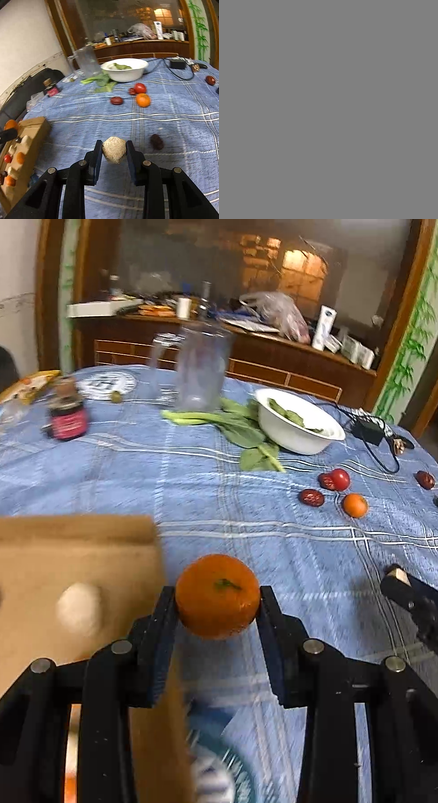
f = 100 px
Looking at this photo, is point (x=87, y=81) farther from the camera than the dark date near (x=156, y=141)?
yes
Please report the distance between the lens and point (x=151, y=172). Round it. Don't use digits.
six centimetres
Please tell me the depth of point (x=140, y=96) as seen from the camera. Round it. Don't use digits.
twenty-one centimetres
